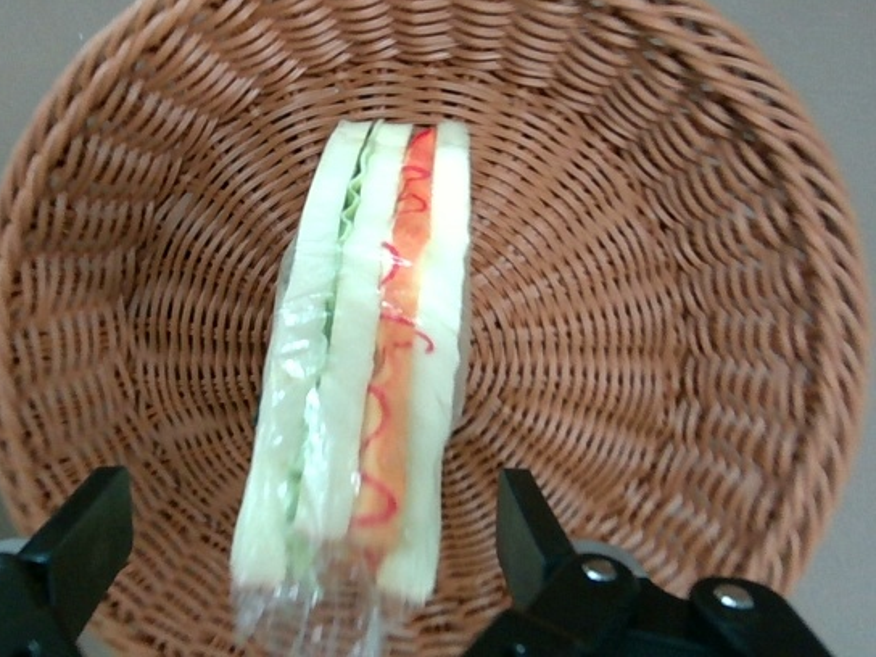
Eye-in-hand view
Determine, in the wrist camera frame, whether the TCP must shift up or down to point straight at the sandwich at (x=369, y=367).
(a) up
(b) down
a
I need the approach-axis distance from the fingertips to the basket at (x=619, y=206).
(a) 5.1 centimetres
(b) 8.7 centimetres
b
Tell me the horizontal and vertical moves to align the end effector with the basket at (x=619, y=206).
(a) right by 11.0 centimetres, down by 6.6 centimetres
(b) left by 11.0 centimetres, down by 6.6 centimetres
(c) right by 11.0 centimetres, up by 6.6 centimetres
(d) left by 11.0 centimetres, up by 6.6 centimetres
c
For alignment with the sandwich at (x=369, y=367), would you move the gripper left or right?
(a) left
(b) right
b
